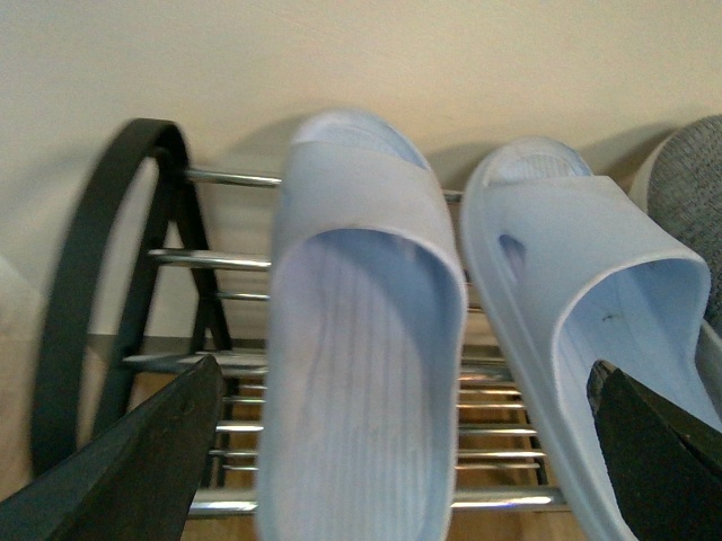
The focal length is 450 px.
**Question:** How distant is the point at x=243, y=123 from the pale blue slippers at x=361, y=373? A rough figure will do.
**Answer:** 0.17 metres.

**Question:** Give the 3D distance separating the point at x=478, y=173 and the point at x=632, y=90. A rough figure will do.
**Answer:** 0.10 metres.

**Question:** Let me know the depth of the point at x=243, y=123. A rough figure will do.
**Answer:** 0.28 metres.

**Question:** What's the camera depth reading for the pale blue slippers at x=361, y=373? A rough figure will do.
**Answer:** 0.21 metres.

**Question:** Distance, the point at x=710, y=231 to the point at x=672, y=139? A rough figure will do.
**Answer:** 0.07 metres.

